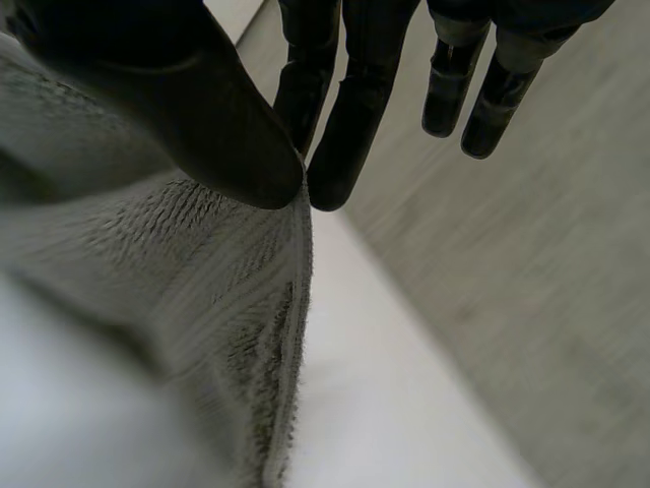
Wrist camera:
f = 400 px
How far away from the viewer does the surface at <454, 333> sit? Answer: Approx. 612mm.
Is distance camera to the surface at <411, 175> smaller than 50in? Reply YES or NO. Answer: YES.
